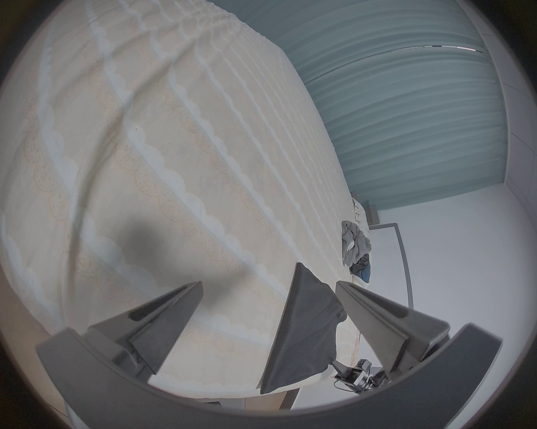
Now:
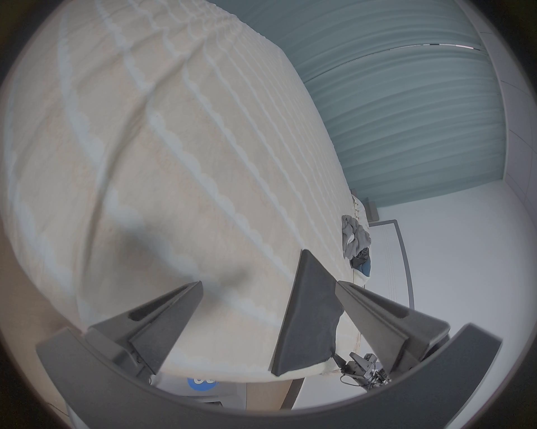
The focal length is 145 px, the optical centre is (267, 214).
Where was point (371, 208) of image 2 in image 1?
[372, 211]
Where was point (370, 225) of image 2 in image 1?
[370, 229]
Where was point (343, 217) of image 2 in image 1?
[343, 223]
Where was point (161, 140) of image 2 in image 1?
[140, 158]
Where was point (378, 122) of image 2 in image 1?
[380, 125]
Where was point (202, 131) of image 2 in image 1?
[188, 142]
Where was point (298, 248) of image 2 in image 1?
[294, 263]
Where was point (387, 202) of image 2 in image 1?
[388, 205]
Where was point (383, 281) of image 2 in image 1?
[383, 283]
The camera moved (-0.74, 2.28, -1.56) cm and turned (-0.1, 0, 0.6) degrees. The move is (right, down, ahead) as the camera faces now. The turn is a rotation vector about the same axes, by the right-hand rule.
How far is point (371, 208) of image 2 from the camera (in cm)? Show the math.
Same point in image 1: (372, 211)
Lens distortion: too large to triangulate
Estimated depth ≈ 158.8 cm
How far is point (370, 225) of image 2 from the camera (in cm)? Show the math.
Same point in image 1: (370, 229)
Lens distortion: too large to triangulate
Estimated depth ≈ 148.2 cm
